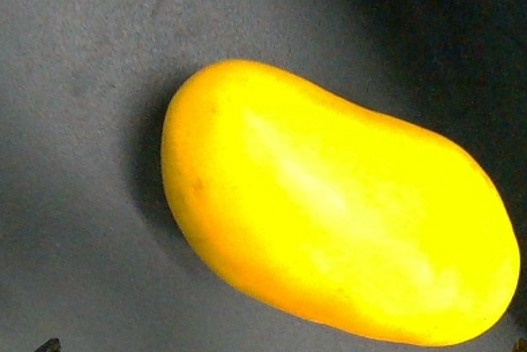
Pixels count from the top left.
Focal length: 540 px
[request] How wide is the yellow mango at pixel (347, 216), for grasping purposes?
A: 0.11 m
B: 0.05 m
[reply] B: 0.05 m
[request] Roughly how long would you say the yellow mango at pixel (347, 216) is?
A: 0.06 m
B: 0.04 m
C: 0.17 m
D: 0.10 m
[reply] D: 0.10 m
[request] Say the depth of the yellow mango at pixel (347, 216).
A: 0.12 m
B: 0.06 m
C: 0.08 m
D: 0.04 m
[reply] A: 0.12 m
